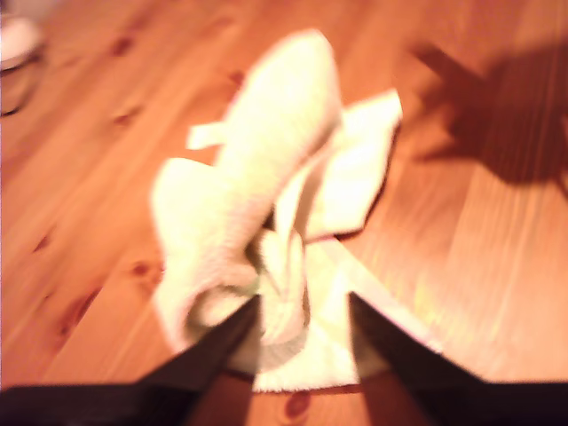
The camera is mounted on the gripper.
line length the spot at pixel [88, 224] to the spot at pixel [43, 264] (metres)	0.05
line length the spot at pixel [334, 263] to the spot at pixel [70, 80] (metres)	0.42
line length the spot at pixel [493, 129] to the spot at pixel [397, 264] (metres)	0.13
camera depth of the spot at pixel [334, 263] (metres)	0.27
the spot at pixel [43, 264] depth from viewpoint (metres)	0.34
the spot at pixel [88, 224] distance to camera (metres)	0.36
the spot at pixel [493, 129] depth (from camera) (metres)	0.30
